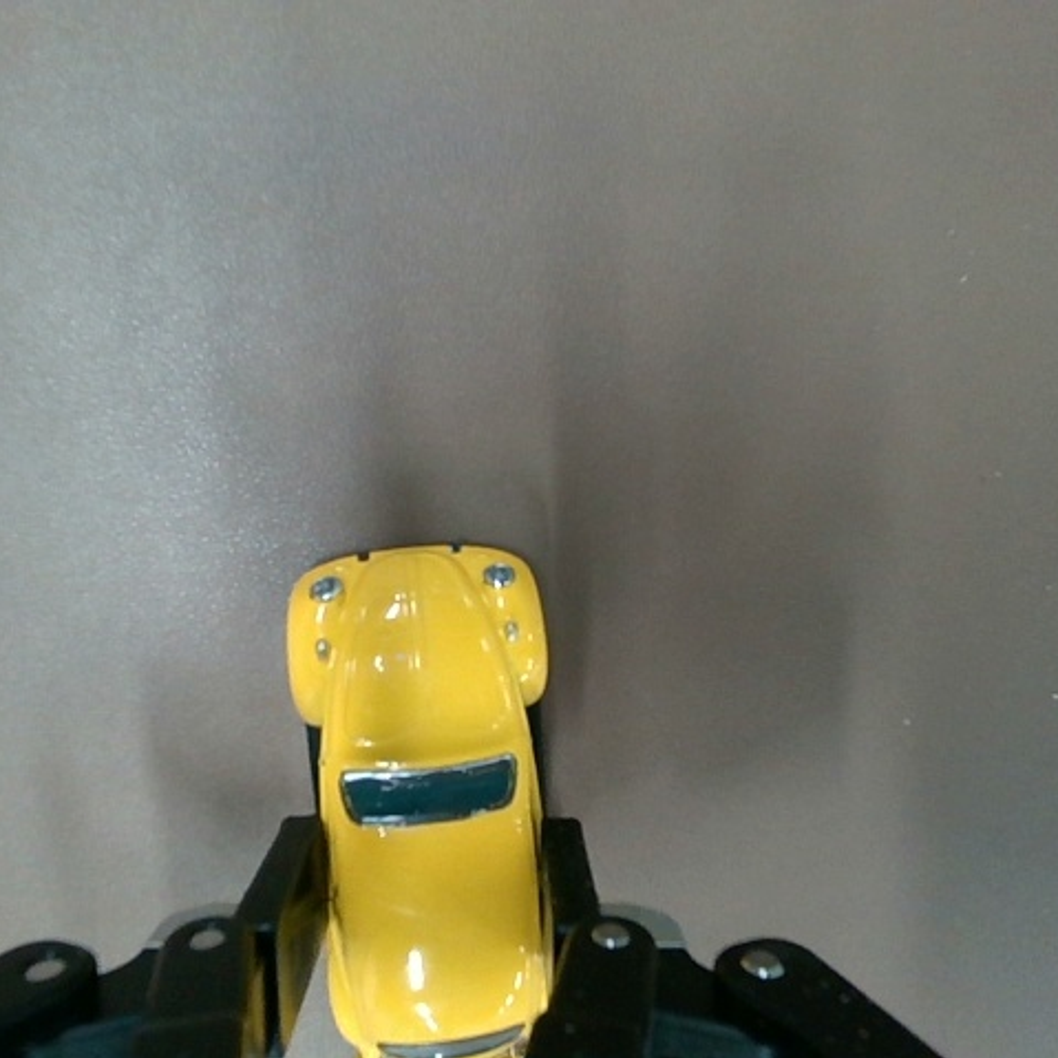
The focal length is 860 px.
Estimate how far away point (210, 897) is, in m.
0.174
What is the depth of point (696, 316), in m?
0.169
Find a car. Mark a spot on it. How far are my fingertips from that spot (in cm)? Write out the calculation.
Where the fingertips would meet: at (430, 863), depth ~ 16.4 cm
Car: at (422, 798), depth ~ 14.2 cm
Forward = object depth - fingertip depth = 14.2 - 16.4 = -2.2 cm
Right of the fingertips ~ 0.0 cm
Down from the fingertips ~ -1.9 cm
Distance = sqrt(forward**2 + right**2 + down**2) = sqrt((-2.2)**2 + 0.0**2 + (-1.9)**2) = 2.9 cm
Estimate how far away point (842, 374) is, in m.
0.174
